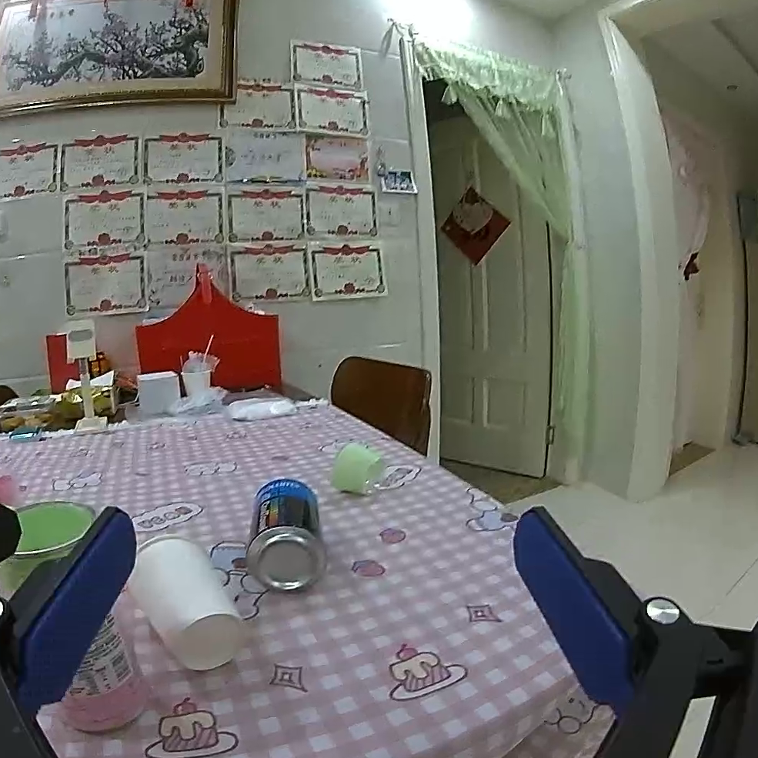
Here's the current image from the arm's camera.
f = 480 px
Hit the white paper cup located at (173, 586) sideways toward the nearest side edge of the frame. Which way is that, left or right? Left
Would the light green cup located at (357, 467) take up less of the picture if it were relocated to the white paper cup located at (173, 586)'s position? No
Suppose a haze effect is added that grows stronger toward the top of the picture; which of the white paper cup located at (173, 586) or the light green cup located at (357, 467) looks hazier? The light green cup
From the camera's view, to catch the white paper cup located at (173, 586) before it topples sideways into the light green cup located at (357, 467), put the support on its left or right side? Right
